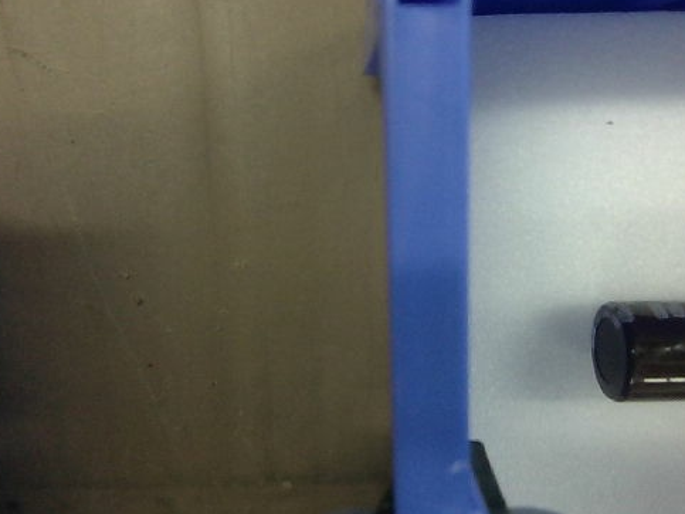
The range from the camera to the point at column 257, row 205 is 24 centimeters.
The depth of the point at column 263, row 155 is 23 centimeters.
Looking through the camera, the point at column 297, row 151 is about 23 centimeters away.
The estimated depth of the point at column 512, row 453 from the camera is 24 centimeters.
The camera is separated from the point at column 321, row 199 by 23 centimeters.
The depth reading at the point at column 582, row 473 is 24 centimeters.
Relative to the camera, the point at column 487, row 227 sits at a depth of 23 centimeters.
